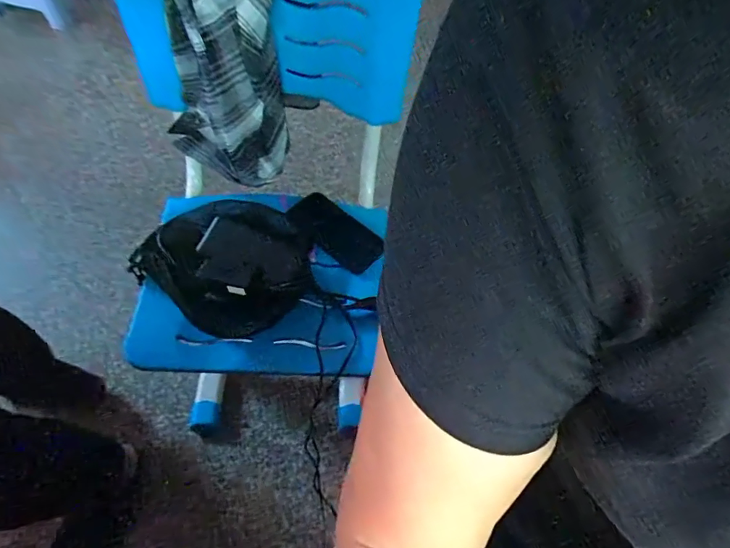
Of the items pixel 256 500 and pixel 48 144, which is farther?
pixel 48 144

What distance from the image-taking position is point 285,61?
64.0 cm

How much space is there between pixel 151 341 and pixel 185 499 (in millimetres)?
434

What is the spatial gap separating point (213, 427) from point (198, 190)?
50.0 centimetres

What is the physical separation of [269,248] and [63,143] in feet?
3.795

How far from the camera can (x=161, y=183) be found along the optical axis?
1.318 metres

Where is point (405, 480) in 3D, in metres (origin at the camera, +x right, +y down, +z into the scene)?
(0.020, 0.102, 0.225)

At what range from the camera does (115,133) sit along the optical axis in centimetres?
145.9

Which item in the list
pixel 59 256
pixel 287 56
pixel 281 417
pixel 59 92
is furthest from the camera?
pixel 59 92

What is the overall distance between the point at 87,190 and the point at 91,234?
0.580ft

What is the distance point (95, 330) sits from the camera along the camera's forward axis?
1.064 m

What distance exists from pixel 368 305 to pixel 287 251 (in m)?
0.162

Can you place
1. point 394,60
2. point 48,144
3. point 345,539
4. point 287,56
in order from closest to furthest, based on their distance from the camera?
point 345,539 < point 287,56 < point 394,60 < point 48,144

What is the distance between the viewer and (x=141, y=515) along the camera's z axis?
0.854 metres

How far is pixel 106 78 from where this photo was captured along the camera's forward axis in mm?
1647

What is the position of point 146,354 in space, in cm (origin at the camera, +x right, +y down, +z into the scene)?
(-30.0, 11.1, 62.6)

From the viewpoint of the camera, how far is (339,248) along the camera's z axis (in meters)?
0.745

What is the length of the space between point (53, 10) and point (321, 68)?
6.297ft

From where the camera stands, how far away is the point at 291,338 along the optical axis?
673 millimetres

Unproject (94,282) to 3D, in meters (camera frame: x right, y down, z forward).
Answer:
(-0.676, 0.021, 1.140)

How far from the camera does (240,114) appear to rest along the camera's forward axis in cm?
62.0

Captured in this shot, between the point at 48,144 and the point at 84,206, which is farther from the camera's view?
the point at 48,144

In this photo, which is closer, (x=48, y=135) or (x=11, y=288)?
(x=11, y=288)
